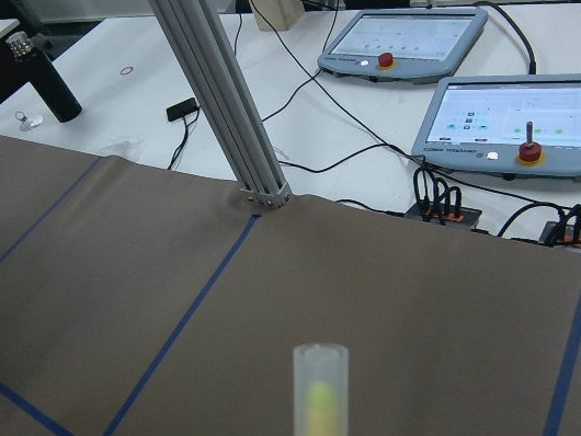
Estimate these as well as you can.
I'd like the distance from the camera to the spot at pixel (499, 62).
37.3 in

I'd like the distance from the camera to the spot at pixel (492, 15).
41.4 in

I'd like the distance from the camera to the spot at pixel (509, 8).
41.6 in

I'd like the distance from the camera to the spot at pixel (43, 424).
22.7 in

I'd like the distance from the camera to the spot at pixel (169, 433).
20.7 in

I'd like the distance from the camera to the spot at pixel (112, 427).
21.6 in

